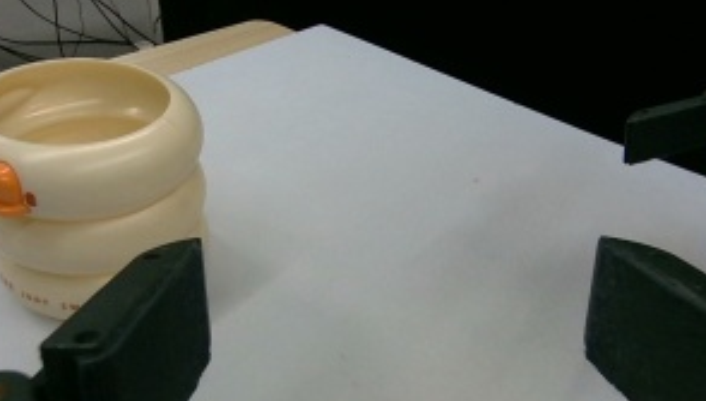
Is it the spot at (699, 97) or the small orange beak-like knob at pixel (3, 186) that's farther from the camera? The spot at (699, 97)
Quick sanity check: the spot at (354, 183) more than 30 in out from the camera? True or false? False
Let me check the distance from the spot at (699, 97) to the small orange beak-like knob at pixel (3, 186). 11.8 in
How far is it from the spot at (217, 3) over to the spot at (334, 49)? 32.7 in
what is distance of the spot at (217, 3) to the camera 50.5 in
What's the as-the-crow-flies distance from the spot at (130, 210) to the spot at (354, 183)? 7.6 in
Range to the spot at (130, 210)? 8.7 in
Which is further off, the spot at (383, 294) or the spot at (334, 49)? The spot at (334, 49)
